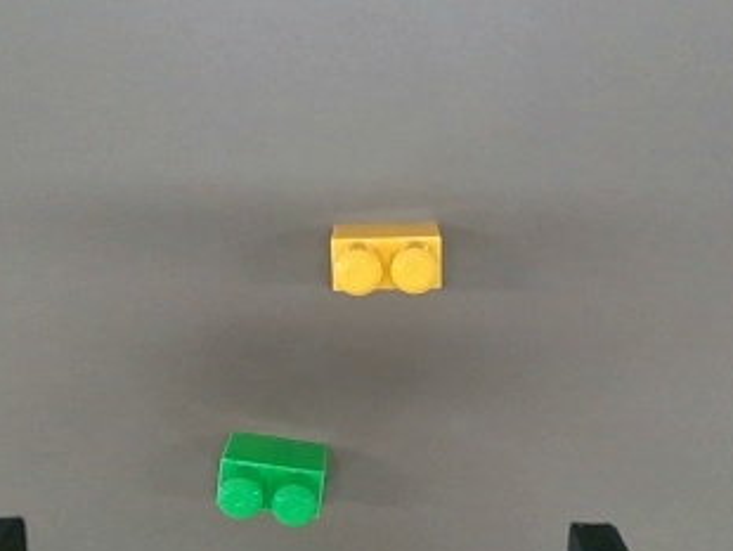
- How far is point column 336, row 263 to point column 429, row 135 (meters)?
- 0.093m
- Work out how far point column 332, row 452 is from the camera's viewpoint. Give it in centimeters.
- 58.8cm
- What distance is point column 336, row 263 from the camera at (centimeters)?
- 51.6cm
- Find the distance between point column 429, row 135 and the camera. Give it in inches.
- 21.0in
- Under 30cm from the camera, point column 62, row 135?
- no
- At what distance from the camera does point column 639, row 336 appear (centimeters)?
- 56.7cm
